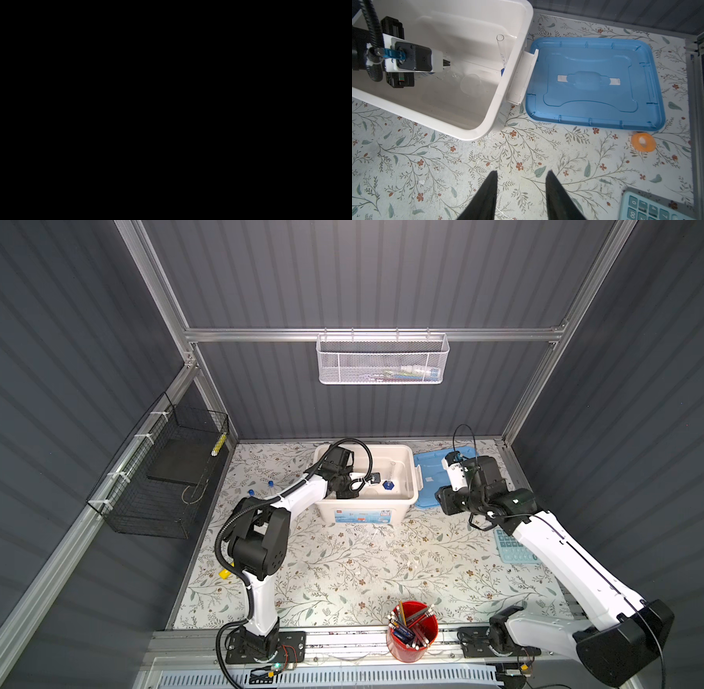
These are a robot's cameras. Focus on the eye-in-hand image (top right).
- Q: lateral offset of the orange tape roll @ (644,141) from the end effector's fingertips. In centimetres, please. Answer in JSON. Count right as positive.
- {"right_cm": 29.0}
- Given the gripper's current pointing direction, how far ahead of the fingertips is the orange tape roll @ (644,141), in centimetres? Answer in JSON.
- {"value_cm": 16.0}
